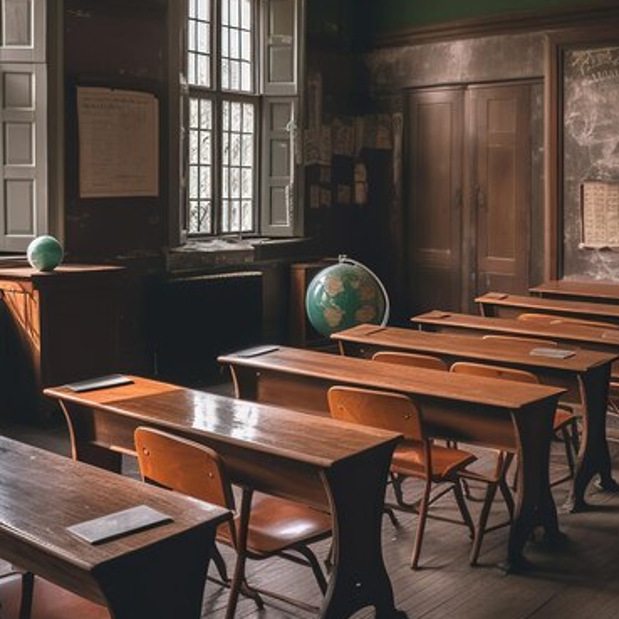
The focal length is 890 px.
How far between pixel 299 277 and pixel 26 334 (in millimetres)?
2951

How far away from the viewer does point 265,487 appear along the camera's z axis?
10.5 feet

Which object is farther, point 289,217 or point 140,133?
point 289,217

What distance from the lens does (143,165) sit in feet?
22.5

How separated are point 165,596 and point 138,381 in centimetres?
179

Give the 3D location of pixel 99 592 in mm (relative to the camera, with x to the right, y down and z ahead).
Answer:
(-502, 675, 2200)

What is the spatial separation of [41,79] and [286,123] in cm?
275

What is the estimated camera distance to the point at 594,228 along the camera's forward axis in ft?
24.8

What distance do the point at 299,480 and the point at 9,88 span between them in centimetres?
428

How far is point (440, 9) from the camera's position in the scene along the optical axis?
27.2 feet

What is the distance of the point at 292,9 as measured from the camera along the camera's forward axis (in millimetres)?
8210

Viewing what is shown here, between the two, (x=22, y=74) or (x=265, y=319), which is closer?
(x=22, y=74)

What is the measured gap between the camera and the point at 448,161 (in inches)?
330

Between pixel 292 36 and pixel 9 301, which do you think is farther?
pixel 292 36

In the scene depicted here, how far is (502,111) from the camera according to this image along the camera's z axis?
801 cm

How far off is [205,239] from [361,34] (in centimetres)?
278

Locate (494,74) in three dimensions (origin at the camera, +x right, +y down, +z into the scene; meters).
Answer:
(1.68, -2.14, 7.97)

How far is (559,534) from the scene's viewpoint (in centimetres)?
412

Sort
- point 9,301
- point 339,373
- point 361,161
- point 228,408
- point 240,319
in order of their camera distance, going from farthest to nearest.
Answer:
point 361,161
point 240,319
point 9,301
point 339,373
point 228,408

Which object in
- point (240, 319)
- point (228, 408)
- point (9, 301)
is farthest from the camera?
point (240, 319)

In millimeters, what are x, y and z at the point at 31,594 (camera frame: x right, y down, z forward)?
(-650, 662, 2146)

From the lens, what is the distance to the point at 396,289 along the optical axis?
29.1 ft

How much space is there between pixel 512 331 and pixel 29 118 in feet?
11.8
